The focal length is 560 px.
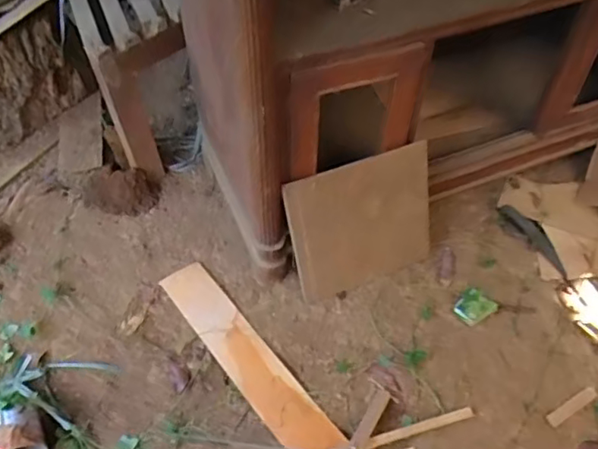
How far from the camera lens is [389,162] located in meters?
1.208

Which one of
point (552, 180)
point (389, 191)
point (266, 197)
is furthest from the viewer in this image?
point (552, 180)

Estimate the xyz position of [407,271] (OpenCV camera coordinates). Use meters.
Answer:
(0.270, 0.118, 1.383)

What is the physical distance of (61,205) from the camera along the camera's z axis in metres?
1.554

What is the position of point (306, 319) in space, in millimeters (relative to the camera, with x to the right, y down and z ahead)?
(18, 227, 1328)

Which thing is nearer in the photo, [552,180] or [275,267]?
[275,267]

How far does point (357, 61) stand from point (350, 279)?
1.821 ft

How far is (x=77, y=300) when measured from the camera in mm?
1371

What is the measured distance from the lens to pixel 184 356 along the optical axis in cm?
128.3

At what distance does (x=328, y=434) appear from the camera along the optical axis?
114.7cm

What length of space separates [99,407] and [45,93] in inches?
37.89

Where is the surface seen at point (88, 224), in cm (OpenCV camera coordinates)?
(-56.4, 0.0, 151.7)

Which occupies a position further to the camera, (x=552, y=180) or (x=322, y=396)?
(x=552, y=180)

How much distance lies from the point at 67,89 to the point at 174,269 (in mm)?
757

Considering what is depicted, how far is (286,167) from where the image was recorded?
1.140 metres

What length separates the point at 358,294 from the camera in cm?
136.3

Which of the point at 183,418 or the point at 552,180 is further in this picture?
the point at 552,180

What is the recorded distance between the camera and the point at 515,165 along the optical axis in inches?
59.79

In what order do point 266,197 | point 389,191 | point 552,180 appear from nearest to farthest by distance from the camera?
point 266,197
point 389,191
point 552,180

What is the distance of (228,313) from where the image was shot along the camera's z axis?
1340 millimetres

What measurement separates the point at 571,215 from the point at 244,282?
890 mm

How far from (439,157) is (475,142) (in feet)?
0.347

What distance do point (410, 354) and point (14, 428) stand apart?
2.705 feet
